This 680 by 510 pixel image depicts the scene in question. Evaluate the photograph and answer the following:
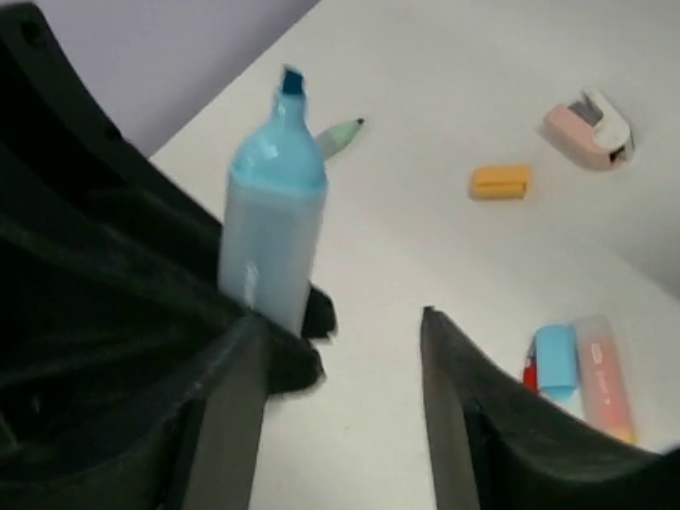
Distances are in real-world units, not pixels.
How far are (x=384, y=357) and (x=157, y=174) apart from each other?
312 millimetres

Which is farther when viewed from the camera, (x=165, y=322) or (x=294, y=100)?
(x=165, y=322)

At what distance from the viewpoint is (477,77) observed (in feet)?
1.801

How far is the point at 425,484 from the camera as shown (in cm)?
41.6

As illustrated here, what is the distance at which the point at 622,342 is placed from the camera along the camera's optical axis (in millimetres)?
403

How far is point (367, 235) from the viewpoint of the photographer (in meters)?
0.522

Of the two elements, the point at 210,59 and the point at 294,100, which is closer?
the point at 294,100

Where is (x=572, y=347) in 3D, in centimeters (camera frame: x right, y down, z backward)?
(14.6, 5.8, -40.8)

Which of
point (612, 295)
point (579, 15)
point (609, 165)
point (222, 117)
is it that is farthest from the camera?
point (222, 117)

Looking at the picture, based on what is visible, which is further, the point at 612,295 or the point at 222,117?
the point at 222,117

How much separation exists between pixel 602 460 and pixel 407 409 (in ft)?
1.265

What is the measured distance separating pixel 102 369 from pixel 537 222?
35.8 cm

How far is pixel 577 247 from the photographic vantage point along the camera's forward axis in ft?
1.457

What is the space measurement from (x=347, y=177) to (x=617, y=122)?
219mm

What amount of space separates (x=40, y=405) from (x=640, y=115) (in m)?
0.442

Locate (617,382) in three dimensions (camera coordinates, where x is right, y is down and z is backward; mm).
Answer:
(166, 76, -388)

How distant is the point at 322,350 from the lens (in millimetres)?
492

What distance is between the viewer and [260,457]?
1.555 feet

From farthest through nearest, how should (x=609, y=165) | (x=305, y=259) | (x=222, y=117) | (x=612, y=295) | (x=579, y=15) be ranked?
(x=222, y=117)
(x=579, y=15)
(x=609, y=165)
(x=612, y=295)
(x=305, y=259)

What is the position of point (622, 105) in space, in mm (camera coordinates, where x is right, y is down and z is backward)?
(211, -111, -479)

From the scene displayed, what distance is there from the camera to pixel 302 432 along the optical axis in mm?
470

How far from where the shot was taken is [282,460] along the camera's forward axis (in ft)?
1.528

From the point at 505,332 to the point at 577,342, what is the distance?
0.047 meters
